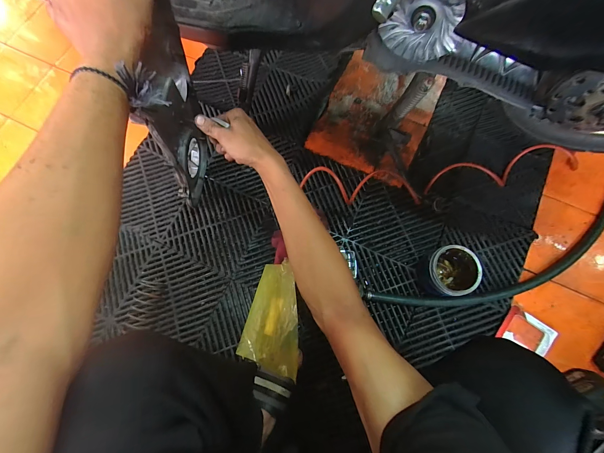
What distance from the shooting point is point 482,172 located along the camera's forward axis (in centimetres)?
62.6

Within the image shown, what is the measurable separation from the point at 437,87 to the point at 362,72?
8.40 inches

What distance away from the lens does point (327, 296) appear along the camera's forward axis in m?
0.38

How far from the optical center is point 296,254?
1.339 feet

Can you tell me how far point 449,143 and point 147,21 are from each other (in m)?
0.72

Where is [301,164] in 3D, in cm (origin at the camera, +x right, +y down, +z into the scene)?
(-0.1, -16.1, 69.5)

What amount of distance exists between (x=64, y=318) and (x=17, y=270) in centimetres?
3.7

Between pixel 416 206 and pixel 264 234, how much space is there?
1.224 ft

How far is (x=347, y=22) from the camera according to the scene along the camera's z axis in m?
0.34

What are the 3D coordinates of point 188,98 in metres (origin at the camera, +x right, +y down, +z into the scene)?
(-0.224, -0.254, 0.535)

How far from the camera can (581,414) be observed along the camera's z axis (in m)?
0.25

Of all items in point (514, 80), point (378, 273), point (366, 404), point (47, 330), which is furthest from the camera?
point (378, 273)

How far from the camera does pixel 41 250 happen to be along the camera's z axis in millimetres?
160

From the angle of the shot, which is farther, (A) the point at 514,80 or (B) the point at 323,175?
(B) the point at 323,175

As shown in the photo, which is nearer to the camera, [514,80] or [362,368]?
[362,368]

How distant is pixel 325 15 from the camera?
350 millimetres

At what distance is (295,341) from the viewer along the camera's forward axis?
42.0 cm

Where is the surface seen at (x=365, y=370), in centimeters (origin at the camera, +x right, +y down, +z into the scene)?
(7.0, 15.9, 29.6)

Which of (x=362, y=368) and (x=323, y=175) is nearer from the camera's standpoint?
(x=362, y=368)

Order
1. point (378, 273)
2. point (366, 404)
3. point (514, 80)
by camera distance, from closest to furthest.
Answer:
point (366, 404)
point (514, 80)
point (378, 273)

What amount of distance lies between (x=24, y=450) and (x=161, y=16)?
50.3 centimetres

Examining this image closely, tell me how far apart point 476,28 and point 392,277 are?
47.1 cm

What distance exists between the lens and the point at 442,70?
48.2 centimetres
